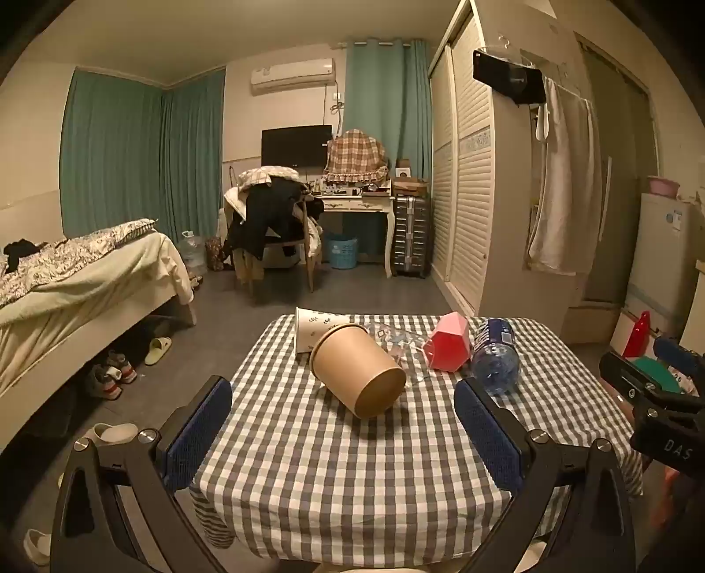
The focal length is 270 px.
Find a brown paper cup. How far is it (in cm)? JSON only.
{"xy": [363, 377], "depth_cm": 26.0}
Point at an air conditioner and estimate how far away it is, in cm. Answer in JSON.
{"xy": [312, 72], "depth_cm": 190.9}
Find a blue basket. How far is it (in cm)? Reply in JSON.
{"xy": [341, 249], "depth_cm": 243.8}
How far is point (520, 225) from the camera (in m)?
0.994
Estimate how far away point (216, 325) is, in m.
1.504
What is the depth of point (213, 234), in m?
2.848
